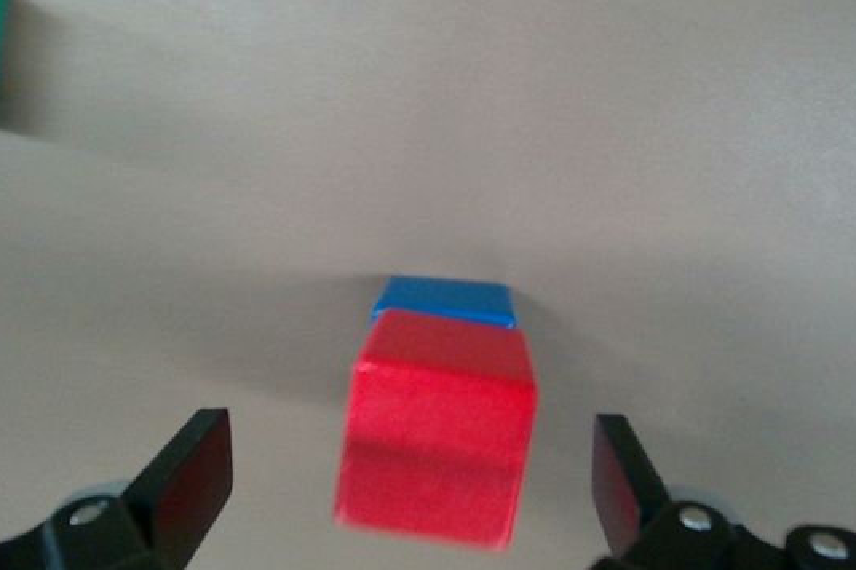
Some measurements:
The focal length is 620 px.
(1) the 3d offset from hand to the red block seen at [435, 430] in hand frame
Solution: I'd say 4 mm right, 1 mm down and 1 mm forward.
